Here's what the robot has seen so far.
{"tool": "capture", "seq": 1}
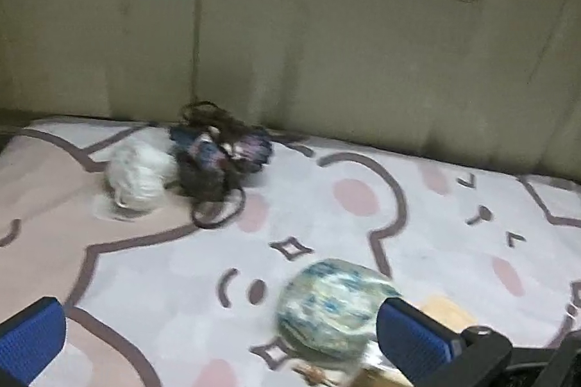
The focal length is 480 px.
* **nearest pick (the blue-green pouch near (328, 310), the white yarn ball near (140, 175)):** the blue-green pouch
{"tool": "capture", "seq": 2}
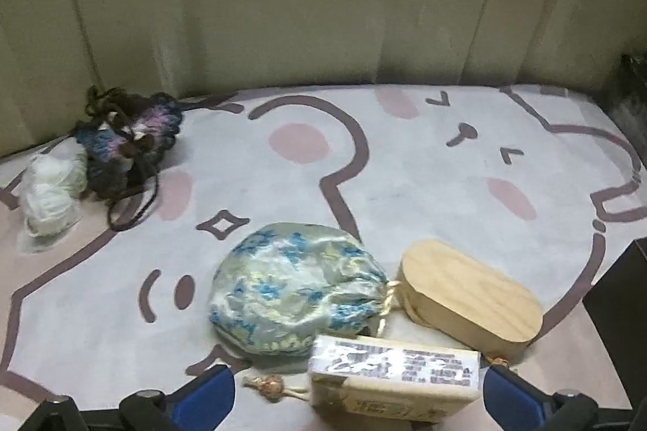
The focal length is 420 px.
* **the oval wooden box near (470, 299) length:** 9 centimetres
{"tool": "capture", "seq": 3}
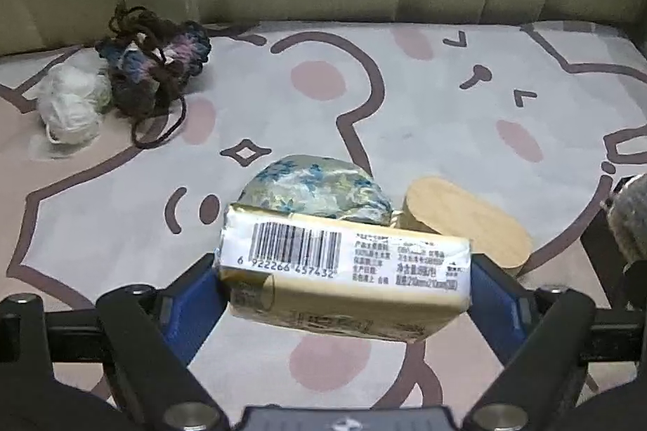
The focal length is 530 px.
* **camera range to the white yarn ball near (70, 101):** 36 centimetres
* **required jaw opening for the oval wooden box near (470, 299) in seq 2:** 5 centimetres
